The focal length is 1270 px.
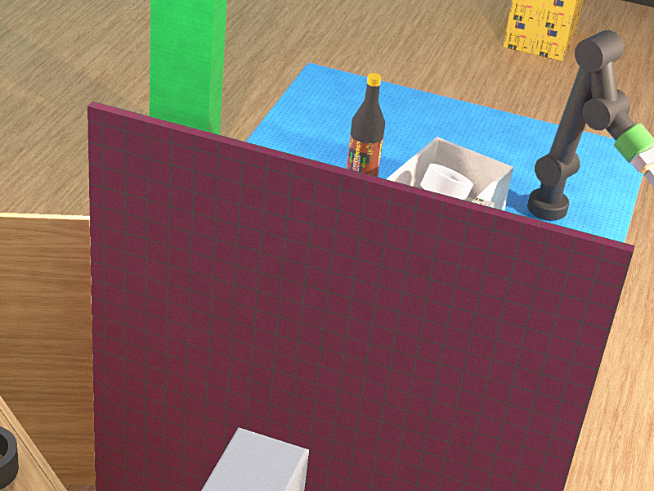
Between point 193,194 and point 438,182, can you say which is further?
point 438,182

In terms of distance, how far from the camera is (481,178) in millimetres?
2956

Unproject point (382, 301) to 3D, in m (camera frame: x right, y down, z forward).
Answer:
(0.097, 0.098, 2.234)

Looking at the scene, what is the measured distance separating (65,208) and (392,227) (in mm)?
1999

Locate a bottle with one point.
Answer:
(367, 132)

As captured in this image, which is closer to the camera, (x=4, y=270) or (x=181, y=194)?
(x=181, y=194)

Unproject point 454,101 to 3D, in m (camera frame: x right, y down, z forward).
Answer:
(0.337, -0.382, 3.373)

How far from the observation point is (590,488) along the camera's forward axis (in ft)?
10.385

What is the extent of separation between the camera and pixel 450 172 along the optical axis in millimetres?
2870

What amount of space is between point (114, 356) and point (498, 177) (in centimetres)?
94.6

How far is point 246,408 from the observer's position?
8.176ft

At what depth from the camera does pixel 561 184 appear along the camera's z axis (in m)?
2.922

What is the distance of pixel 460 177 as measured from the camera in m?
2.862

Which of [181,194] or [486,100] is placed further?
[486,100]

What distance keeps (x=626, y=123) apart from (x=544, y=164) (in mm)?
231

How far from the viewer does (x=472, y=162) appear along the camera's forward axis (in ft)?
9.673

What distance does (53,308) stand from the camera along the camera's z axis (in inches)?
106.13

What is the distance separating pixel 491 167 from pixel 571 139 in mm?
195
